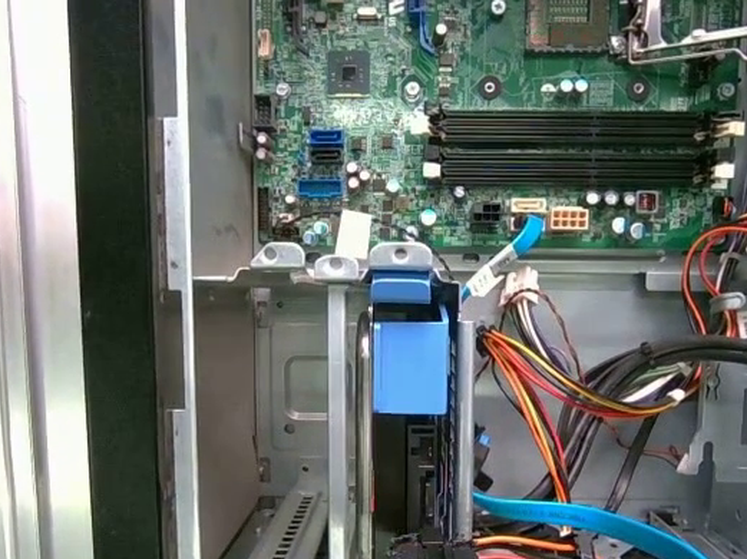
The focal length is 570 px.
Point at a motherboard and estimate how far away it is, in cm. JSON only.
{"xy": [446, 118], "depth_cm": 28.3}
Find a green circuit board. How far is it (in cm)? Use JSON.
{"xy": [373, 101], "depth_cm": 29.0}
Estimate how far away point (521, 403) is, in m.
0.248
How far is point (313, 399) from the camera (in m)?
0.320
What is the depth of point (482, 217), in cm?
28.5
